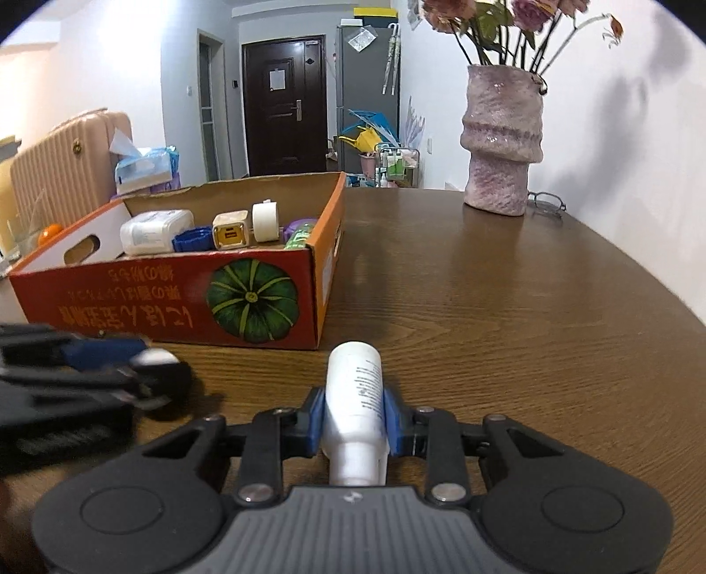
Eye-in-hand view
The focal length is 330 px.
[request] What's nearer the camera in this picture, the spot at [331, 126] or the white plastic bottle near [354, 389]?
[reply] the white plastic bottle near [354, 389]
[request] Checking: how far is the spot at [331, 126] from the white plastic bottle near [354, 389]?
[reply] 4.617 metres
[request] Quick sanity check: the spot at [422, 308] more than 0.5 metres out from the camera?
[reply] no
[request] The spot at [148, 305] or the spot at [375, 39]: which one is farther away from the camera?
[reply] the spot at [375, 39]
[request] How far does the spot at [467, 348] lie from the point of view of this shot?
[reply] 0.206 metres
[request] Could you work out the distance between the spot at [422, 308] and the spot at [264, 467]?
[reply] 0.197 metres
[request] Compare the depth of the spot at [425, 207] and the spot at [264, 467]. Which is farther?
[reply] the spot at [425, 207]
